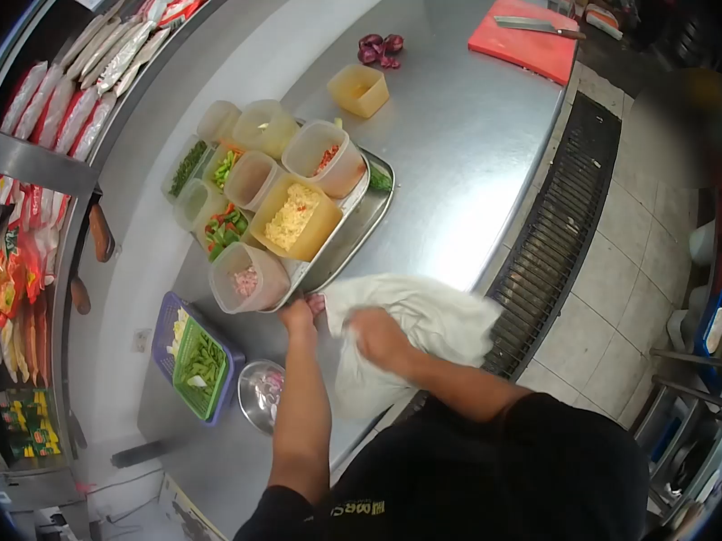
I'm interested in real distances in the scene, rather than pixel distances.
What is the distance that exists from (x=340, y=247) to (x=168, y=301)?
21.44 inches

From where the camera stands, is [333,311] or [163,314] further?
[163,314]

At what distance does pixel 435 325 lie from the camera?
492 mm

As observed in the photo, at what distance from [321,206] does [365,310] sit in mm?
202

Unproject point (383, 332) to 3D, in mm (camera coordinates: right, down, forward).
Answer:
(40, 109, 476)

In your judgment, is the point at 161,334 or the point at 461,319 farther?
the point at 161,334

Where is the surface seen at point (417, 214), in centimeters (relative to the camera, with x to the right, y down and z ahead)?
(11.7, -11.7, 56.0)

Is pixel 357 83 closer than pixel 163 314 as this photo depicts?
Yes

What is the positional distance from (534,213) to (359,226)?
114.2cm

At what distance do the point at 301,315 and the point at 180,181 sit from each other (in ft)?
1.477

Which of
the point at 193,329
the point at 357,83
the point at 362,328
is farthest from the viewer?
the point at 193,329

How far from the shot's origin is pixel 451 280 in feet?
1.733

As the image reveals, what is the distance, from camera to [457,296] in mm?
510

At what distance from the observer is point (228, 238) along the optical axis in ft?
1.536

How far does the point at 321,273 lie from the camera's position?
0.588 m

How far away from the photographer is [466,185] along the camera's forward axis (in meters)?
0.530

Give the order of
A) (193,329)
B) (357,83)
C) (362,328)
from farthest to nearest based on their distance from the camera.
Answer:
1. (193,329)
2. (357,83)
3. (362,328)

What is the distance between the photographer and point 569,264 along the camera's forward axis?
113.8 cm

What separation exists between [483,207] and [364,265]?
0.906ft

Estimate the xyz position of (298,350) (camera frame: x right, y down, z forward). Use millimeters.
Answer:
(-107, 137, 456)

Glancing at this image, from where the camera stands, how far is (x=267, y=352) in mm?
632

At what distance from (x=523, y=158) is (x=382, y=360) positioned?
0.514 meters

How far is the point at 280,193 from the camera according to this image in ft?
1.495
